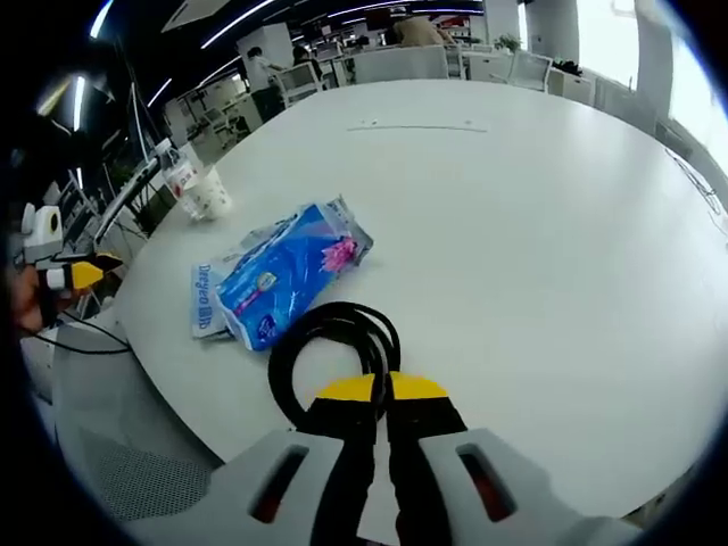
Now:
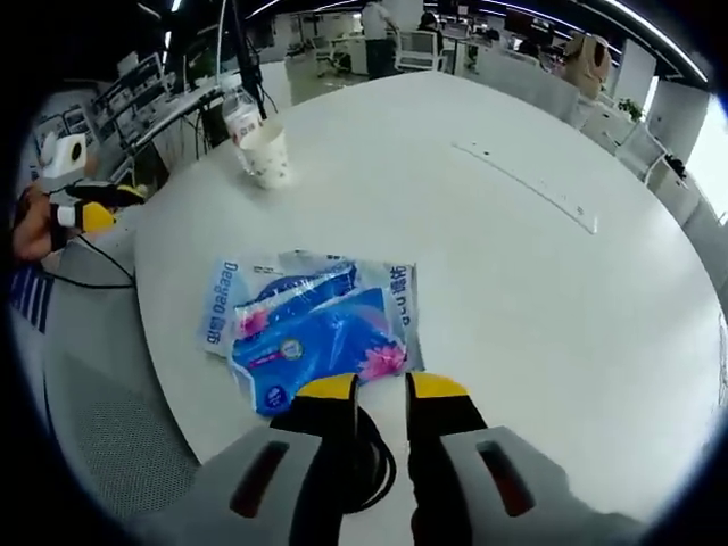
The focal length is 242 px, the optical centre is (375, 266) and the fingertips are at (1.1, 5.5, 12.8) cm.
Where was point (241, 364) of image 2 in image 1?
[229, 307]
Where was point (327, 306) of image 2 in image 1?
[282, 238]
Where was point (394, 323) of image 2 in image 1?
[337, 226]
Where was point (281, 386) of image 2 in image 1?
[268, 314]
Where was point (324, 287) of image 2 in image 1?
[278, 236]
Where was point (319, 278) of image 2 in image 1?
[272, 237]
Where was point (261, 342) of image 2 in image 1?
[240, 285]
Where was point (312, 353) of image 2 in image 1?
[284, 275]
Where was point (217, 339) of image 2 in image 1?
[209, 323]
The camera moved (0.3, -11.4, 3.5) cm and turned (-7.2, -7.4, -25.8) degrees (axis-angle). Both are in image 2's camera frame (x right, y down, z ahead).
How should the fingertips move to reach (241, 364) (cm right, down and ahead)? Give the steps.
Match in image 1: (229, 307)
Lens distortion: too large to triangulate
Depth ~ 15.8 cm
Right of the camera ~ -10.5 cm
Down from the camera ~ 7.7 cm
Offset = (right, down, depth) - fingertips = (-10.5, 7.7, 15.8) - (1.1, 5.5, 12.8) = (-11.6, 2.2, 3.0) cm
Between the fingers? no
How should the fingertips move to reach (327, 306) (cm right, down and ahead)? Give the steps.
Match in image 1: (282, 238)
Lens distortion: small
Corrected for the turn = (282, 238) rotated by (7.2, 7.4, 25.8) degrees = (341, 178)
Shift in y = 178 - 306 = -128 px
Pixels from centre = 178 - 266 = -88 px
Depth = (focal length * move down - pixels from centre * move ahead) / shift = (242 * (-11.4) - (-88) * 3.5) / (-128) = (-2758.8 - (-308)) / (-128) = -2450.8 / (-128) = 19.1 cm
Right of the camera = (x - centre x) * depth / focal length = (327 - 375) * 19.1 / 242 = -3.8 cm
Down from the camera = (y - centre y) * depth / focal length = (306 - 266) * 19.1 / 242 = 3.2 cm
Offset = (right, down, depth) - fingertips = (-3.8, 3.2, 19.1) - (1.1, 5.5, 12.8) = (-4.9, -2.3, 6.3) cm
Between the fingers? no
